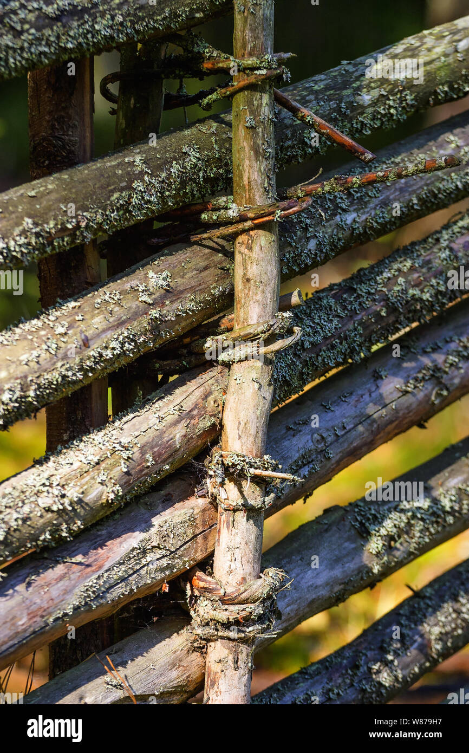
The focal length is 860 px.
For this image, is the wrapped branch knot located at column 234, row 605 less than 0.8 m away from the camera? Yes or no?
no

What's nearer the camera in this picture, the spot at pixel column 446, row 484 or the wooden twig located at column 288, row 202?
wooden twig located at column 288, row 202

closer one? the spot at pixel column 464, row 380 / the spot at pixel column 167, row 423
spot at pixel column 167, row 423

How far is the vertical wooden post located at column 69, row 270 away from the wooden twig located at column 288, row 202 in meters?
0.34

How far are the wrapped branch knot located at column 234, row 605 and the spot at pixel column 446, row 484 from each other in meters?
0.60

